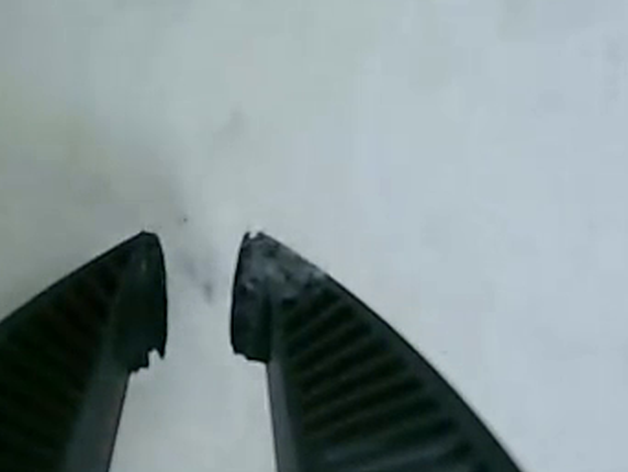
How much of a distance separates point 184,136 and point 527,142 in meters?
0.064

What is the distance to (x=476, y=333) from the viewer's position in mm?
157

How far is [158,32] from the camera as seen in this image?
0.133m

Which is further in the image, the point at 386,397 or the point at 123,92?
the point at 123,92

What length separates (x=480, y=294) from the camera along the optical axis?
0.513 ft

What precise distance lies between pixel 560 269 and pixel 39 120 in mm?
98

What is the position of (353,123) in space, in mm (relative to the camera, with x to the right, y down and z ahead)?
(7, -20, 145)

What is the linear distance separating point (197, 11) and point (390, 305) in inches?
2.43

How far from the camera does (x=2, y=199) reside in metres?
0.128

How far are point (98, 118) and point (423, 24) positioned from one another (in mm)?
60

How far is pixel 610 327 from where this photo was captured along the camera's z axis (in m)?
0.165

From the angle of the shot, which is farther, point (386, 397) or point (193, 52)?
point (193, 52)

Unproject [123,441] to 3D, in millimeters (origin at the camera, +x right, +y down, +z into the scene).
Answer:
(-32, 34, 138)

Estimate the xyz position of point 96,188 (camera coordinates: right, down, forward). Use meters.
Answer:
(-0.036, -0.008, 0.133)

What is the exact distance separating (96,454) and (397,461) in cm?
4.0

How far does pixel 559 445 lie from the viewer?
0.538 feet

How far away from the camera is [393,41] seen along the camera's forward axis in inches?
5.75

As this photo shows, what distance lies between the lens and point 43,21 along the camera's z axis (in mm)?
127

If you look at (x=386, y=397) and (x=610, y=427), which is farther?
(x=610, y=427)

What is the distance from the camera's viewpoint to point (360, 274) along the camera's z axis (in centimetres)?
14.9

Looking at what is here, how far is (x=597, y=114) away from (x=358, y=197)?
4.9 centimetres
